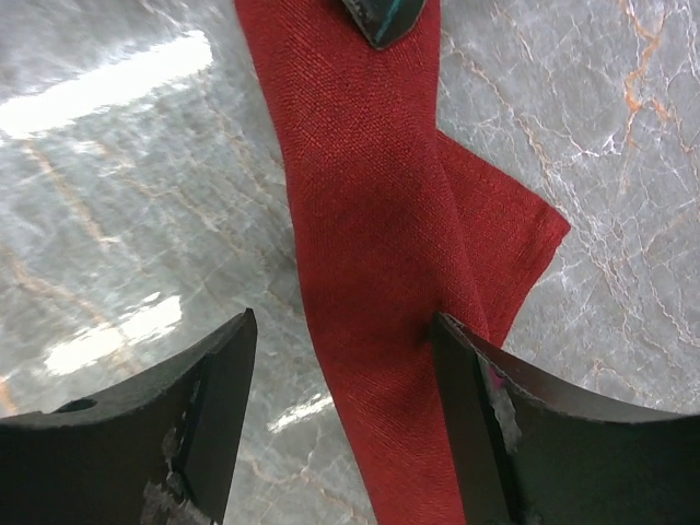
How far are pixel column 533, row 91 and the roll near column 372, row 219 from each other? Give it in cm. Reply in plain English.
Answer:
About 9.6 cm apart.
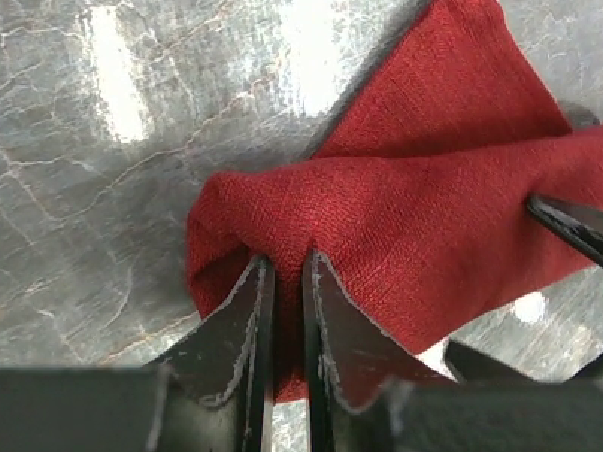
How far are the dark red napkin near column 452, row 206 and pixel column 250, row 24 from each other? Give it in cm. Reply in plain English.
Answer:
About 8.1 cm apart.
